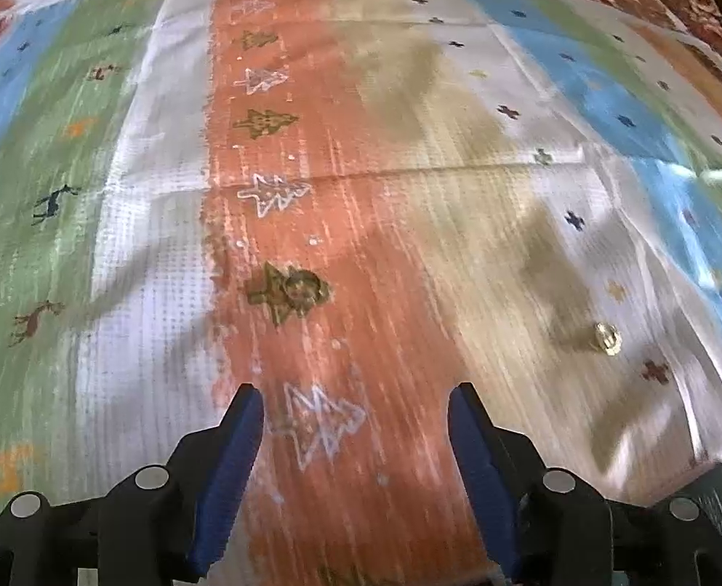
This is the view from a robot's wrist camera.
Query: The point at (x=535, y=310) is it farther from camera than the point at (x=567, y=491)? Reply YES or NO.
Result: YES
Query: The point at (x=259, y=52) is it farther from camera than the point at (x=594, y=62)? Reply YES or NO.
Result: NO
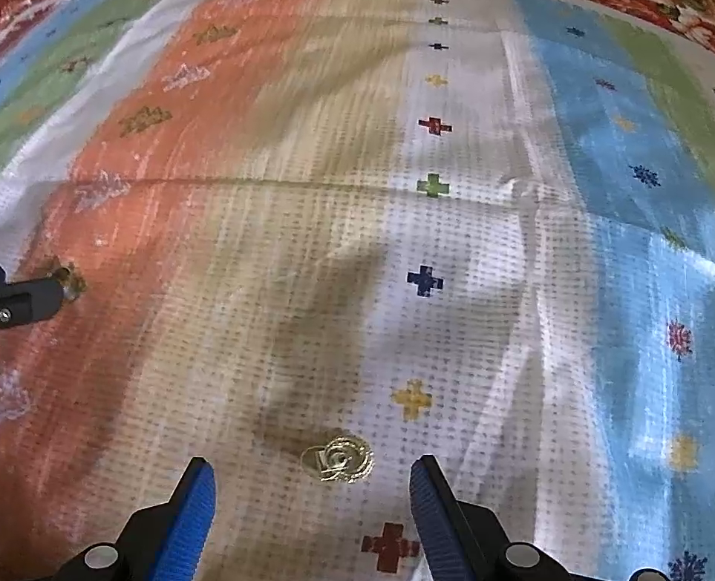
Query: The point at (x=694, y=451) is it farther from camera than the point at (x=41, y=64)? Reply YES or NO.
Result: NO
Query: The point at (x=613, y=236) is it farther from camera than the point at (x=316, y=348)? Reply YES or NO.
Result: YES
